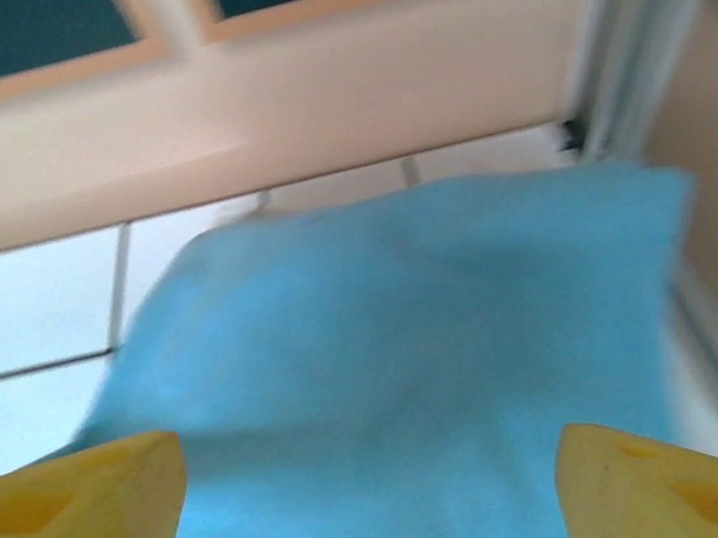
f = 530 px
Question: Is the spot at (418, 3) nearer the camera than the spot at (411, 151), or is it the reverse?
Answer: The spot at (418, 3).

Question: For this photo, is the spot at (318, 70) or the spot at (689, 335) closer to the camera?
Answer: The spot at (689, 335).

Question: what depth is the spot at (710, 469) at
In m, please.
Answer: 0.072 meters.

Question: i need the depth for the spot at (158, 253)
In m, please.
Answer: 0.345 meters.

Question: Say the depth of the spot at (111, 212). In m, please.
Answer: 0.367 meters.

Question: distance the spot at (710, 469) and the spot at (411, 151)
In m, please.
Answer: 0.318 meters.

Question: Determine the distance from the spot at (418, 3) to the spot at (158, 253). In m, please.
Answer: 0.221 meters.

